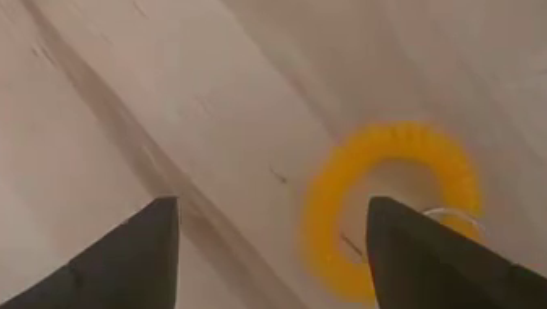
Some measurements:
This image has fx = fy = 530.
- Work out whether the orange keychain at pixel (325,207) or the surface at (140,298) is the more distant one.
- the orange keychain at pixel (325,207)
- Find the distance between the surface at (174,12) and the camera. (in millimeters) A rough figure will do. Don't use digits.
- one hundred sixty-nine millimetres
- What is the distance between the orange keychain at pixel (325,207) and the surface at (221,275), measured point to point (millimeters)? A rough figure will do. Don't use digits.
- forty-one millimetres
